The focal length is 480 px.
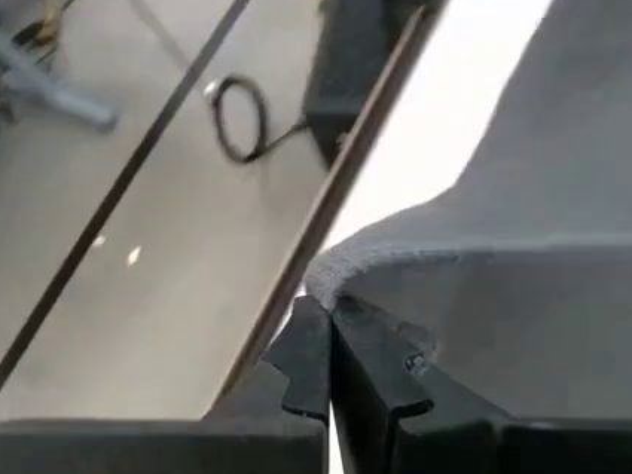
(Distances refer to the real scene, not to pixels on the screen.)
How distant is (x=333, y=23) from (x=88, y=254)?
123.0 cm

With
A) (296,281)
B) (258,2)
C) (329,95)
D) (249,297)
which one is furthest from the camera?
(258,2)

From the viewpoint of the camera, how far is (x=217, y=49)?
1.979m

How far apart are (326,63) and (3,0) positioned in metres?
2.546

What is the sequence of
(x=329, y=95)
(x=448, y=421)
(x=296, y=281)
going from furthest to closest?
(x=329, y=95) > (x=296, y=281) > (x=448, y=421)

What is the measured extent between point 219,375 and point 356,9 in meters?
1.042

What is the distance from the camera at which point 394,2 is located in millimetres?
648

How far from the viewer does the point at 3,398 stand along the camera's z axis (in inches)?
61.62

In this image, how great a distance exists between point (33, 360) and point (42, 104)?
121.3 cm

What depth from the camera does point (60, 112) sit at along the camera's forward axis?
2.096 metres

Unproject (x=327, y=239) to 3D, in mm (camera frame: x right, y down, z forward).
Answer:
(12, 4, 553)

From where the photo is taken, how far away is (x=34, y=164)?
78.71 inches

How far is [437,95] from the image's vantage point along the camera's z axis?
594 mm

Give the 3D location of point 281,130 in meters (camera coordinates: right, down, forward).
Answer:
(-0.125, -0.382, 1.722)

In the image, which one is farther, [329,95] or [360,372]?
[329,95]

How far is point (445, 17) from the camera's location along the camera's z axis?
0.639 metres

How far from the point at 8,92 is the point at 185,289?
5.098 ft

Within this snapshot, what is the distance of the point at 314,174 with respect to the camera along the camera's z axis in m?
1.605

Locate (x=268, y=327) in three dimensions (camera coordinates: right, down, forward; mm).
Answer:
(-52, 98, 518)

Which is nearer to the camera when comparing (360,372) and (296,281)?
(360,372)

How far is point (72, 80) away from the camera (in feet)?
7.082

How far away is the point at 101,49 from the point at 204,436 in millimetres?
2542

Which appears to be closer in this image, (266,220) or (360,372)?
(360,372)
